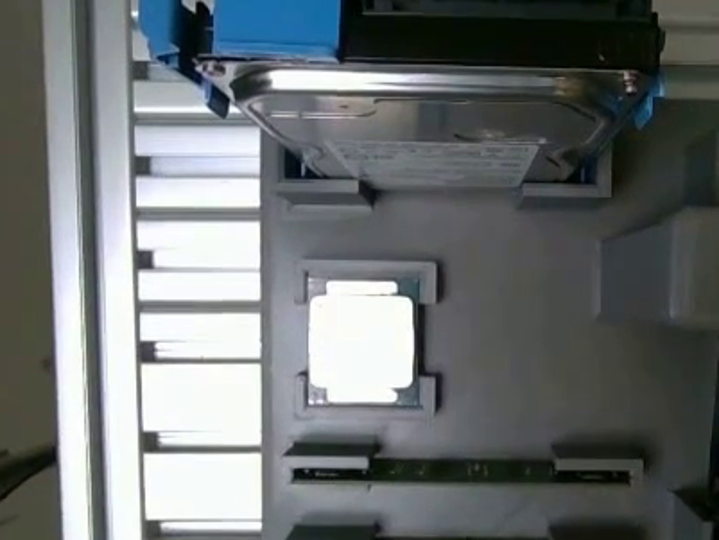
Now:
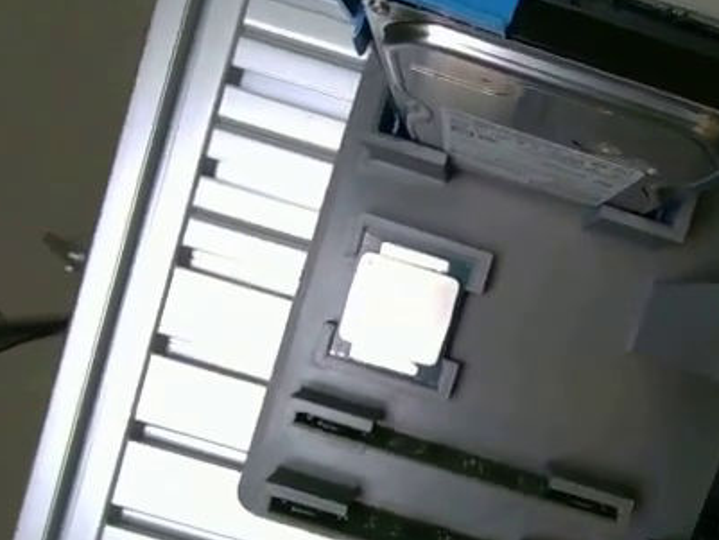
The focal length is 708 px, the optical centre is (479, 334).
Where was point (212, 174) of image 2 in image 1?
[150, 265]
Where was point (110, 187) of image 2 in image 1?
[57, 307]
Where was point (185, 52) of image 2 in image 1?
[89, 157]
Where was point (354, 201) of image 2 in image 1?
[289, 251]
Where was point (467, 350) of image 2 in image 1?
[439, 362]
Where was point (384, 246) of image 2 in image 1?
[330, 285]
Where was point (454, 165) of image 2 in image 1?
[373, 188]
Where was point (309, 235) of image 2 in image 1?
[257, 296]
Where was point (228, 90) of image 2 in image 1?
[140, 181]
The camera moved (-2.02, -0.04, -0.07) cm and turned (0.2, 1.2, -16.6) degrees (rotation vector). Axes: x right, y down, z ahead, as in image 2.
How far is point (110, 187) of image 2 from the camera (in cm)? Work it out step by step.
Match in image 1: (57, 307)
Lens distortion: small
Without the rotation = (57, 307) rotated by (-0.2, -1.2, 16.6) degrees = (62, 186)
Disparity in x = 62 − 110 = -48 px
Pixels from centre = 62 − 479 = -417 px
Depth = (focal length × move right − pixels from centre × move ahead) / disparity = (708 × (-2.02) − (-417) × (-0.07)) / (-48) = (-1430.16 − 29.19) / (-48) = -1459.35 / (-48) = 30.4 cm
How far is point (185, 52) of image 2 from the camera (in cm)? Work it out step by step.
Match in image 1: (89, 157)
Lens distortion: small
Without the rotation = (89, 157) rotated by (-0.2, -1.2, 16.6) degrees = (138, 51)
Disparity in x = 138 − 185 = -47 px
Pixels from centre = 138 − 479 = -341 px
Depth = (focal length × move right − pixels from centre × move ahead) / disparity = (708 × (-2.02) − (-341) × (-0.07)) / (-47) = (-1430.16 − 23.87) / (-47) = -1454.03 / (-47) = 30.9 cm
